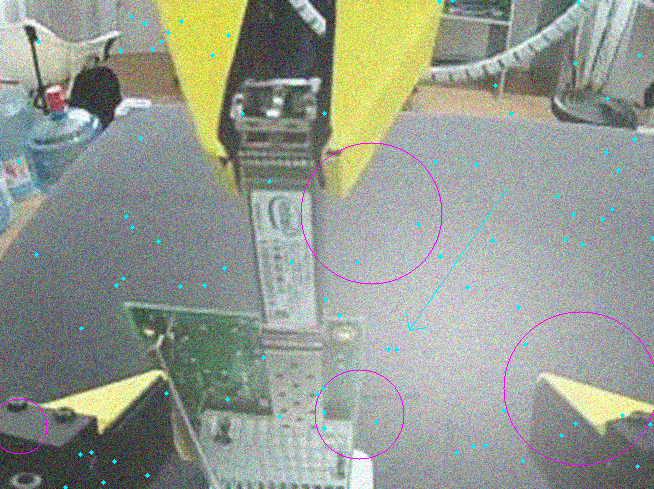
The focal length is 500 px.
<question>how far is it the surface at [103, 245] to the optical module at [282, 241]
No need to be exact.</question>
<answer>32 centimetres</answer>
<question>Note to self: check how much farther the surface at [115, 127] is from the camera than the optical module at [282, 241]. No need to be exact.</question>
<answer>43 centimetres</answer>
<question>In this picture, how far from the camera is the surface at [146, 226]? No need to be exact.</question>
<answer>40 centimetres</answer>
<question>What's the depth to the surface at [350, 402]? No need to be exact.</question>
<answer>15 centimetres</answer>
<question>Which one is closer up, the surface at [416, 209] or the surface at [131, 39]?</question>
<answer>the surface at [416, 209]</answer>
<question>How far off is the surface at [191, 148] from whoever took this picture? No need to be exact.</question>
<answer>50 centimetres</answer>
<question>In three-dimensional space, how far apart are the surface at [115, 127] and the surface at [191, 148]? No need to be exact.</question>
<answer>12 centimetres</answer>
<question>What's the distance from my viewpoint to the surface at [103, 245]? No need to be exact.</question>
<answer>38 centimetres</answer>
